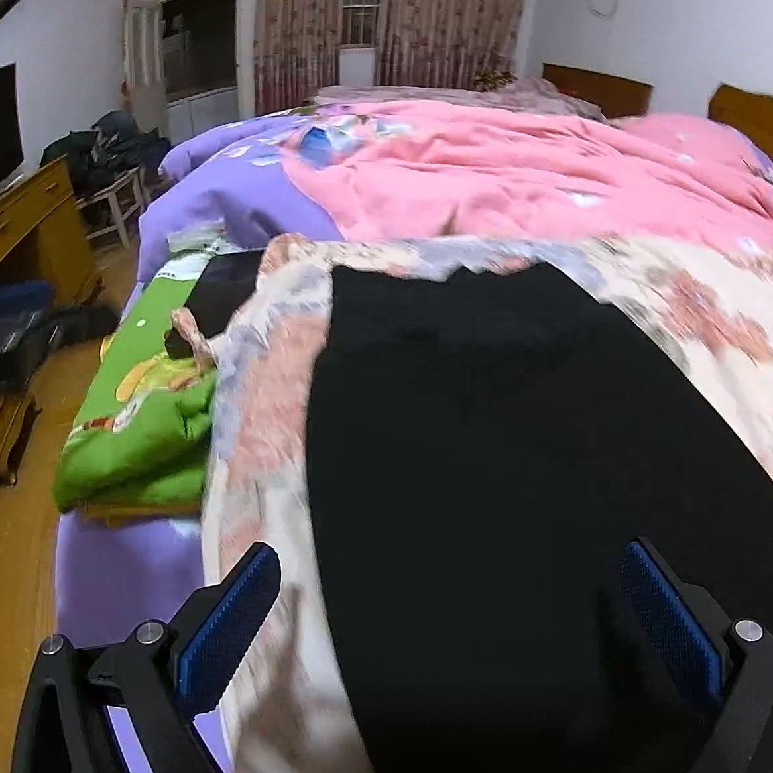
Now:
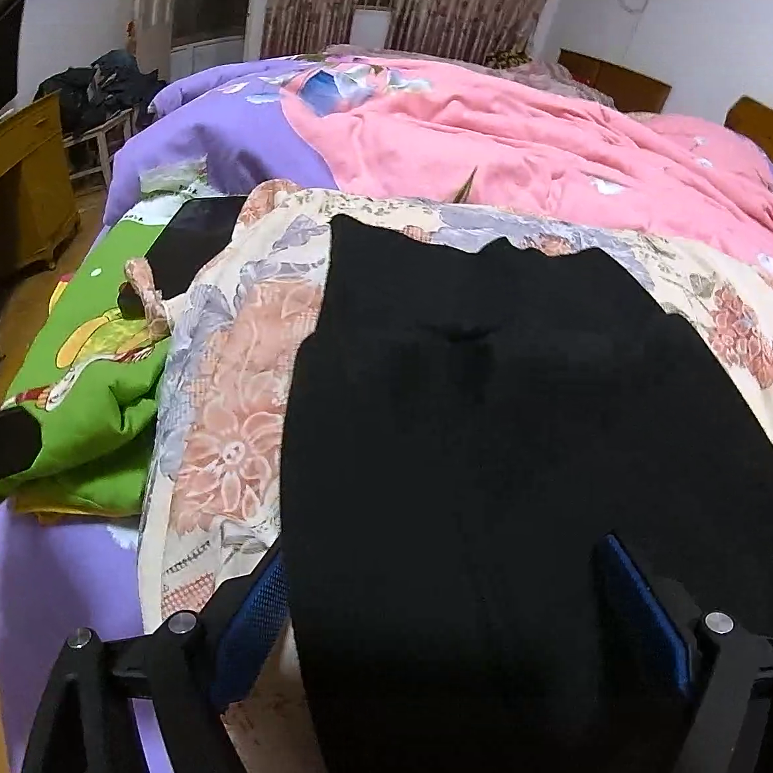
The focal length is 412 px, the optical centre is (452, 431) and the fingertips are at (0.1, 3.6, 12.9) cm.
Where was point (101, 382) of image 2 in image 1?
[163, 404]
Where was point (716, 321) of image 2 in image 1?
[672, 305]
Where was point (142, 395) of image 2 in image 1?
[198, 410]
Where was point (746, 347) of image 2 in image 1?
[700, 324]
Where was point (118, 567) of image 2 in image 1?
[180, 552]
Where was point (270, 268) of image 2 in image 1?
[290, 308]
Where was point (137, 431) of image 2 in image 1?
[197, 438]
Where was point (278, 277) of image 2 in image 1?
[298, 314]
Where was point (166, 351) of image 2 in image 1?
[214, 378]
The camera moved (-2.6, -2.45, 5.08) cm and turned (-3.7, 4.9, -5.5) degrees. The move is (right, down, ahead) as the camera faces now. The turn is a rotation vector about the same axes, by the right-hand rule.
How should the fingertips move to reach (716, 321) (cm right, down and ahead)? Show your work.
In image 1: (672, 305)
Lens distortion: too large to triangulate
Estimated depth ≈ 22.9 cm
Right of the camera ≈ 17.8 cm
Down from the camera ≈ -7.4 cm
Offset = (right, down, depth) - fingertips = (17.8, -7.4, 22.9) - (0.1, 3.6, 12.9) = (17.7, -11.0, 10.0) cm
Is that point where the fingertips would close? no
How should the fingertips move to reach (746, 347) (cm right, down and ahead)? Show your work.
In image 1: (700, 324)
Lens distortion: too large to triangulate
Estimated depth ≈ 22.3 cm
Right of the camera ≈ 19.9 cm
Down from the camera ≈ -5.7 cm
Offset = (right, down, depth) - fingertips = (19.9, -5.7, 22.3) - (0.1, 3.6, 12.9) = (19.8, -9.3, 9.4) cm
Is that point where the fingertips would close? no
